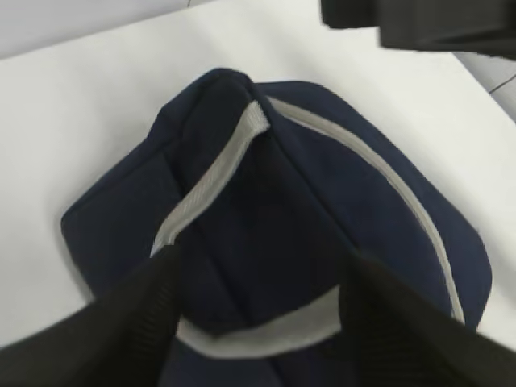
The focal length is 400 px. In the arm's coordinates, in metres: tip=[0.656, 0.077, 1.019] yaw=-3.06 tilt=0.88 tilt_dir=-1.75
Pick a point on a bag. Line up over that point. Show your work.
Bag: at (296, 214)
Going straight down, the gripper lands at: (187, 335)
Offset right in the picture ≈ 0.042 m
Offset up in the picture ≈ 0.058 m
Picture right, in the arm's axes = (cos(yaw), sin(yaw)) = (cos(-3.06), sin(-3.06)) = (-0.997, -0.082)
Picture up, in the arm's axes = (-sin(yaw), cos(yaw)) = (0.082, -0.997)
Move = offset right × picture right + offset up × picture up = 0.042 × (-0.997, -0.082) + 0.058 × (0.082, -0.997) = (-0.037, -0.061) m
Target = tip + move = (0.656, 0.077) + (-0.037, -0.061) = (0.619, 0.016) m
Length of the move = √((-0.037)² + (-0.061)²) = 0.071 m
Lined up before the move (within 0.02 m)? 0.071 ≥ 0.02, so no
